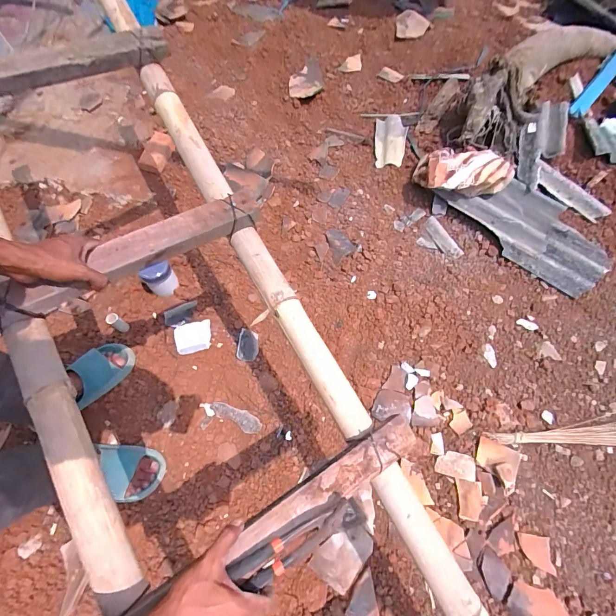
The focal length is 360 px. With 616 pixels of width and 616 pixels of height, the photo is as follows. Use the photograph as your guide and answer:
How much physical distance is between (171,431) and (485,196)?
1.198 metres

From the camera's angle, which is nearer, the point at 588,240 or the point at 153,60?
the point at 153,60

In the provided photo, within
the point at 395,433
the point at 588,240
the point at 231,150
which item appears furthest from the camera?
the point at 231,150

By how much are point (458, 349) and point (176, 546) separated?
2.906ft

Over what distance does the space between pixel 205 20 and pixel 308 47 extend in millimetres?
554

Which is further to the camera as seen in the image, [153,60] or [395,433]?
[153,60]

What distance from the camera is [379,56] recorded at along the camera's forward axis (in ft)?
4.545

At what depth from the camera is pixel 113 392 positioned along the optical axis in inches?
39.29

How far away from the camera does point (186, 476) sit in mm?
906

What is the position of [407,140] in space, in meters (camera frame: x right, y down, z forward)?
(0.367, -0.621, 1.316)

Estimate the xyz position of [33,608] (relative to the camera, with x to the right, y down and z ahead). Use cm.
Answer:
(-62.2, 68.2, 80.5)

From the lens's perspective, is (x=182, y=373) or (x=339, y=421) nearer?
(x=339, y=421)

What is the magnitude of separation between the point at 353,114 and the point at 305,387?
1.068m

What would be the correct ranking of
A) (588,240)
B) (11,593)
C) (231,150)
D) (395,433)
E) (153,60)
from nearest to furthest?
(395,433), (153,60), (11,593), (588,240), (231,150)

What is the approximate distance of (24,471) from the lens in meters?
0.638

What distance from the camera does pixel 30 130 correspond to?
1.430m

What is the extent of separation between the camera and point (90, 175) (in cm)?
134.2

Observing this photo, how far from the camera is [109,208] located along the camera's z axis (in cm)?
128.3

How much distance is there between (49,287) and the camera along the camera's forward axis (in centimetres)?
51.9

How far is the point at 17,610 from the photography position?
0.805m

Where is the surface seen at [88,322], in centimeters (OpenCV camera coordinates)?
(-67.9, 4.5, 109.8)

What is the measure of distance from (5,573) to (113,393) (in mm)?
451

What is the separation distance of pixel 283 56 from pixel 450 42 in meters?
0.656
